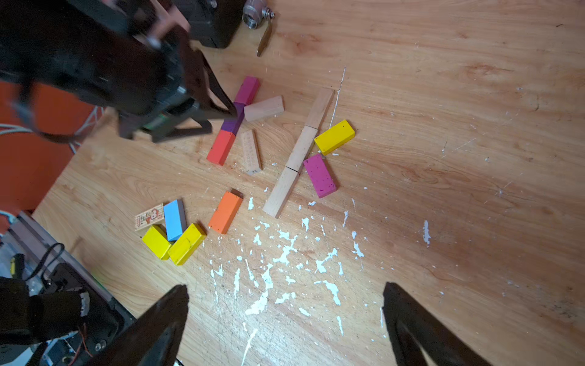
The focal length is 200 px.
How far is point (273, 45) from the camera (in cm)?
45.0
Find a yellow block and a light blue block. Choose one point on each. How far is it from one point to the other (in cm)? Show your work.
Yellow block: pixel (340, 134), depth: about 33.0 cm
Light blue block: pixel (175, 223), depth: about 35.2 cm
Offset across the image: about 30.9 cm
Depth offset = 35.2 - 33.0 = 2.2 cm
Total distance = sqrt(offset across the image^2 + depth offset^2) = sqrt(30.9^2 + 2.2^2) = 31.0 cm
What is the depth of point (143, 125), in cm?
20.9
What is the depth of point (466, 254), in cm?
25.3
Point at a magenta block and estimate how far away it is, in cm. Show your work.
Location: (320, 176)
Edges: (310, 157), (328, 194)
Apparent size = sqrt((328 - 310)^2 + (194 - 157)^2) = 41 px
True size: about 6.2 cm
Distance = focal length * true size / apparent size = 200 * 6.2 / 41 = 30.2 cm
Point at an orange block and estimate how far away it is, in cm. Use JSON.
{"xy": [230, 202], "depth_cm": 33.9}
